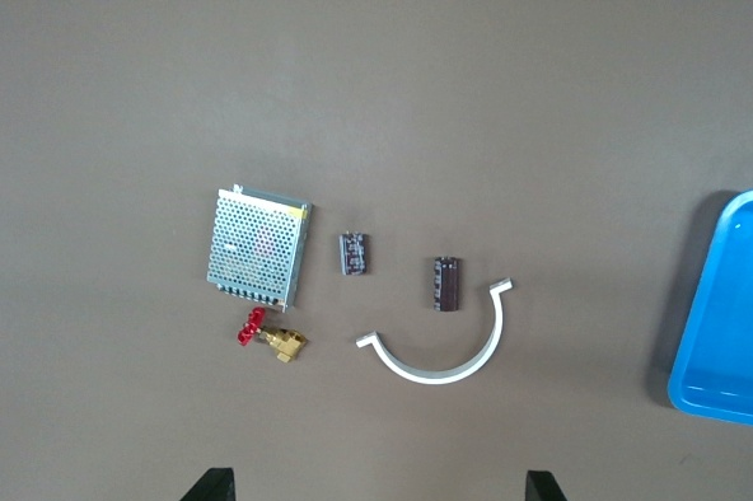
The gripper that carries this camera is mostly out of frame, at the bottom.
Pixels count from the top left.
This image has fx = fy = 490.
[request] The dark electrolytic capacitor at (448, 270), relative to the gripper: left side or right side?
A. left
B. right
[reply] B. right
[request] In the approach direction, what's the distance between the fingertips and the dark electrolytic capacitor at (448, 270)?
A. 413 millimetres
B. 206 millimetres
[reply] A. 413 millimetres
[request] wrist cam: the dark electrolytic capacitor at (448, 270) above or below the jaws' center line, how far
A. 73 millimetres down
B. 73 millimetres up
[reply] B. 73 millimetres up
